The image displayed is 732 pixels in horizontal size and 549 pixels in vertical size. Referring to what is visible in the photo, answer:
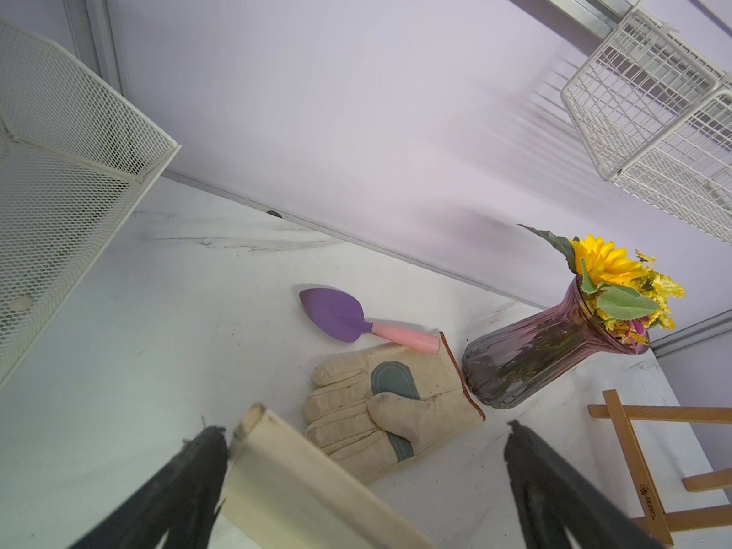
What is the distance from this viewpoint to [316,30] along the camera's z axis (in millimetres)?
339

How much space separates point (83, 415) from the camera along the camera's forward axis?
0.955ft

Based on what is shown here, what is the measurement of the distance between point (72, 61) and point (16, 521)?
1.068 ft

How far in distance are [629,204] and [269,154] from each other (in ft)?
1.85

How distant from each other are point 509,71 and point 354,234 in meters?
0.32

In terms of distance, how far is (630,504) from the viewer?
0.47m

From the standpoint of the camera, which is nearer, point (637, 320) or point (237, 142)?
point (637, 320)

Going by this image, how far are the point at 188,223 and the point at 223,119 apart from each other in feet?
0.47

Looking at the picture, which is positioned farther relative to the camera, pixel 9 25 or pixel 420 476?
pixel 420 476

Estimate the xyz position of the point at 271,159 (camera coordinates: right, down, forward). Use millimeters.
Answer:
(-141, -161, 460)

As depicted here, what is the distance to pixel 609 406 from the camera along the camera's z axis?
1.667 feet

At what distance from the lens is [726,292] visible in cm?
61.7

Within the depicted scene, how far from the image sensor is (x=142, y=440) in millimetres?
297

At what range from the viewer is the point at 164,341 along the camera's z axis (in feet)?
1.14

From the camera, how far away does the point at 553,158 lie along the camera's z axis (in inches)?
16.86

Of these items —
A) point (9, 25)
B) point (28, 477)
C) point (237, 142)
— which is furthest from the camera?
point (237, 142)

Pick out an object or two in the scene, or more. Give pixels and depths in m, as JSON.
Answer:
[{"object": "glove", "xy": [385, 417], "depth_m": 0.375}]

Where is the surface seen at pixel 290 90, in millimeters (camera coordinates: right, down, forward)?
(-95, -217, 388)
